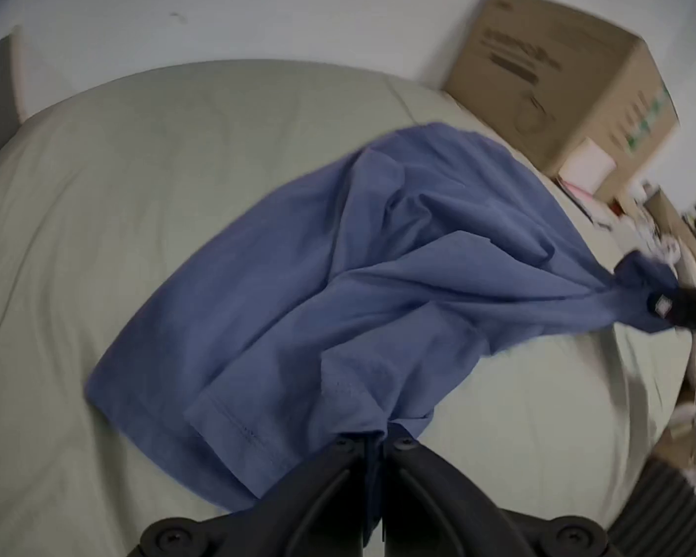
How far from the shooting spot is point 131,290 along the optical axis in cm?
16.2

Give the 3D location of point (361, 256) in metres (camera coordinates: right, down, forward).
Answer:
(0.010, -0.016, 0.207)

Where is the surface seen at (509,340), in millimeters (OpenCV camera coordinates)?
(129, 48, 196)

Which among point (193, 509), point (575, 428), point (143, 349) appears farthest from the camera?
point (575, 428)

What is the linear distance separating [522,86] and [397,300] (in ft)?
2.723

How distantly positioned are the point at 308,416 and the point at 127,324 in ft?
0.432

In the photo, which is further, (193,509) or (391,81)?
(391,81)

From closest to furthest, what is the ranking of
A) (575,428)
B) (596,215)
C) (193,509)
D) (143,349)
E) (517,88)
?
1. (193,509)
2. (143,349)
3. (575,428)
4. (596,215)
5. (517,88)

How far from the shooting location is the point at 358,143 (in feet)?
1.153

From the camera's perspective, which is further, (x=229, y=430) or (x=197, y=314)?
(x=197, y=314)

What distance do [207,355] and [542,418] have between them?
24.6 centimetres

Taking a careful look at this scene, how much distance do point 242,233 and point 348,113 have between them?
0.339 meters

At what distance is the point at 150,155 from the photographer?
0.261 meters

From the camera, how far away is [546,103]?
52.2 cm

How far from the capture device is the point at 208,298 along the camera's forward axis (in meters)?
0.168

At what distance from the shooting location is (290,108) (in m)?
0.394

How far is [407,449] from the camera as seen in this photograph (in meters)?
0.076

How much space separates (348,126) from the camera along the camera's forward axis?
38.5 cm

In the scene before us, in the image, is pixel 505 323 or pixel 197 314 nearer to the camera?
pixel 197 314

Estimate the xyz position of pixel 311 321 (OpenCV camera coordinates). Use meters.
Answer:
(-0.023, 0.026, 0.167)

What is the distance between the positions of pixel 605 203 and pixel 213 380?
47.23 inches

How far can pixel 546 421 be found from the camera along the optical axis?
16.5cm

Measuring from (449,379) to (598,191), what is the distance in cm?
95.5
